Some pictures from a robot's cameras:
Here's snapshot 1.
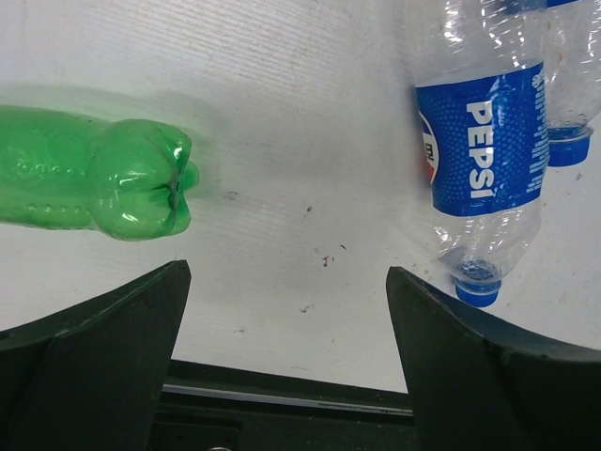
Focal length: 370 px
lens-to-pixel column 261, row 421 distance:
0.317 metres
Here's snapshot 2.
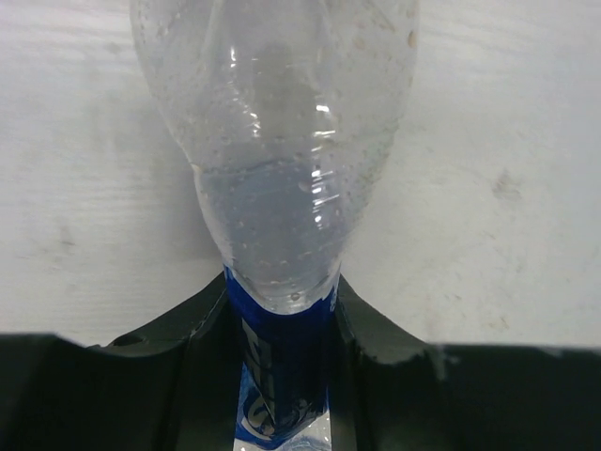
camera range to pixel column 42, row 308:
0.153 metres
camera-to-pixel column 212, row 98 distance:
0.127 metres
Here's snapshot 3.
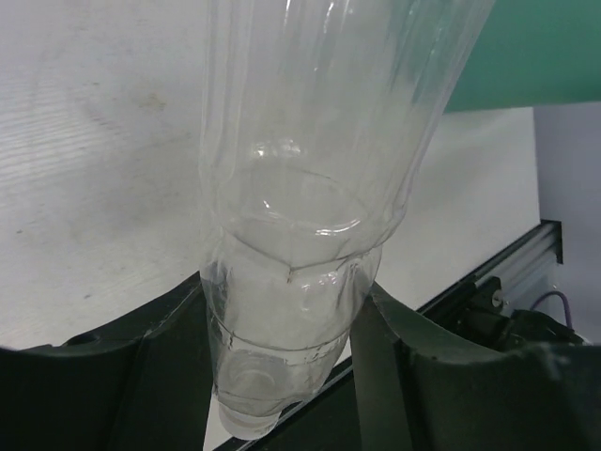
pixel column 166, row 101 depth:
0.319 metres
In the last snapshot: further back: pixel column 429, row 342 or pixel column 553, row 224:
Pixel column 553, row 224
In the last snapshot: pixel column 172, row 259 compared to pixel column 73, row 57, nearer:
Pixel column 73, row 57
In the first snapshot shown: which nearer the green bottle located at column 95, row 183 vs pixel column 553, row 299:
The green bottle located at column 95, row 183
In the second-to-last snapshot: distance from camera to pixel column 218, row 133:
0.131 metres
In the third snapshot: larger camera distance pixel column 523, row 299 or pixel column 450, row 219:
Pixel column 523, row 299
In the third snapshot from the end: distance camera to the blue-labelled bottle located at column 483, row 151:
0.196 metres
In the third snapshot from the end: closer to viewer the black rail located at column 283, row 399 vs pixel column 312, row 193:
Pixel column 312, row 193
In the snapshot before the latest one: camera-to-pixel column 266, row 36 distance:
0.121 metres
